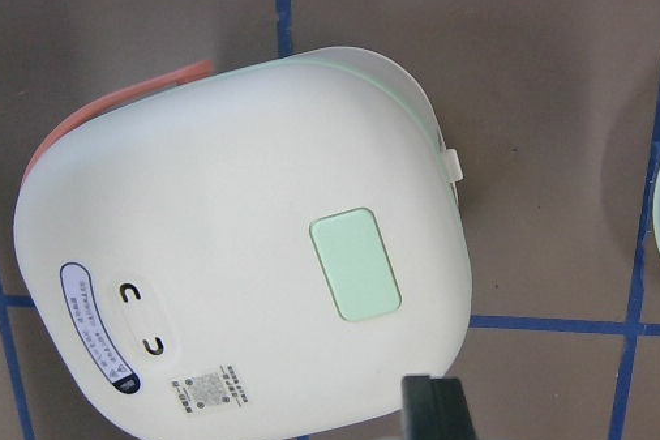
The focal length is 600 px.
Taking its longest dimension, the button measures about 4 centimetres.
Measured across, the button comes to 3 centimetres.
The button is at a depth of 23 centimetres.
